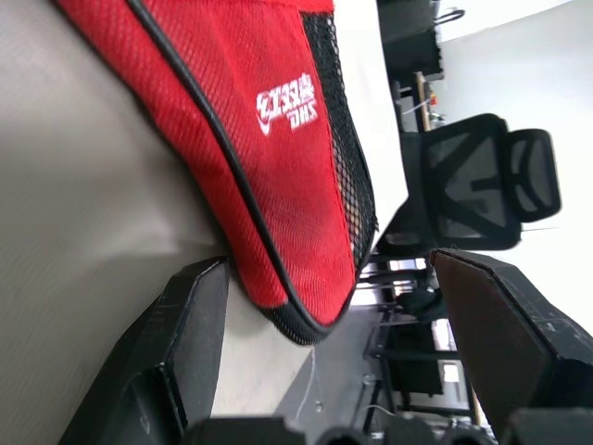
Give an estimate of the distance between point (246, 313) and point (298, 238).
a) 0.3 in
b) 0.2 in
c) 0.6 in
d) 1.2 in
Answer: d) 1.2 in
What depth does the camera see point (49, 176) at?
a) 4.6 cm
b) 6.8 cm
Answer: b) 6.8 cm
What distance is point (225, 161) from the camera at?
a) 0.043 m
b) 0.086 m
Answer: b) 0.086 m
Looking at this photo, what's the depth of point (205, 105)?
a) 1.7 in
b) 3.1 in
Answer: b) 3.1 in
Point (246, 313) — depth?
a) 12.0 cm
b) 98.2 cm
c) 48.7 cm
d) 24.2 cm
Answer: a) 12.0 cm
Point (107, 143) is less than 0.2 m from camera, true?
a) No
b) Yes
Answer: b) Yes
